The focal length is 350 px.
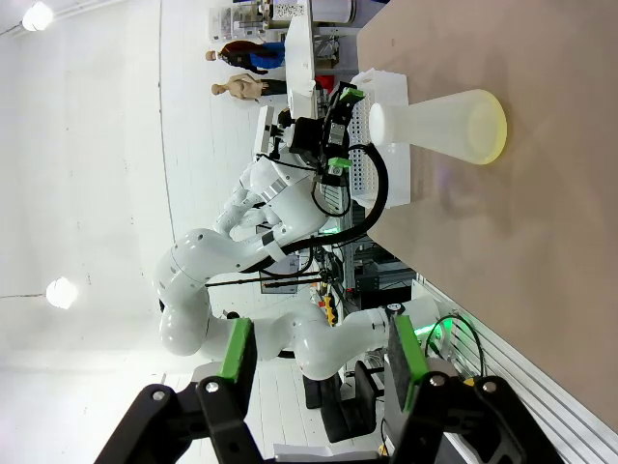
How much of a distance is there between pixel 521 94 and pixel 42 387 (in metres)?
4.875

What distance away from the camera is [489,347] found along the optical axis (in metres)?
0.664

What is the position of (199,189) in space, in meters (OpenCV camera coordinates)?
(-1.593, -0.689, 4.821)

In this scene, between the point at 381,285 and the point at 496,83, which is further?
the point at 381,285

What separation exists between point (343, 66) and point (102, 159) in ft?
11.400

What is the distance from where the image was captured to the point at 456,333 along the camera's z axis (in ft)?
2.592

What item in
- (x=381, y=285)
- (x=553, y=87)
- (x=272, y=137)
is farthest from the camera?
(x=381, y=285)

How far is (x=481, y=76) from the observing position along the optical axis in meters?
0.412

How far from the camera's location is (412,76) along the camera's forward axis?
613 millimetres

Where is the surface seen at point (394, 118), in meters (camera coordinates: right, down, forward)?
(0.096, -0.137, 0.377)

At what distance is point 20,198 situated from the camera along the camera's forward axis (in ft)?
12.594

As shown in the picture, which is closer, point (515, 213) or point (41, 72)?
point (515, 213)

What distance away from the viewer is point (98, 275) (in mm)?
4528

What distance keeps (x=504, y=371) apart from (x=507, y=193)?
0.415 metres

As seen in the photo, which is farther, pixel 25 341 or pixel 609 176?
pixel 25 341

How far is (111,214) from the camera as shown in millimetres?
4422

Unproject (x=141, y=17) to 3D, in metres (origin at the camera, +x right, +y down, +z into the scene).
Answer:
(-2.429, -3.163, 3.900)

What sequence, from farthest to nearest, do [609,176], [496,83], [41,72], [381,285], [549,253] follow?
[41,72], [381,285], [496,83], [549,253], [609,176]

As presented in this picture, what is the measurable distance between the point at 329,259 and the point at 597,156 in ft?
6.163

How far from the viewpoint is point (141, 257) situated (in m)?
4.707

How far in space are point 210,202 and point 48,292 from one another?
2.853 metres

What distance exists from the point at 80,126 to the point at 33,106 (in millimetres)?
909

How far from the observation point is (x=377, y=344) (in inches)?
33.17
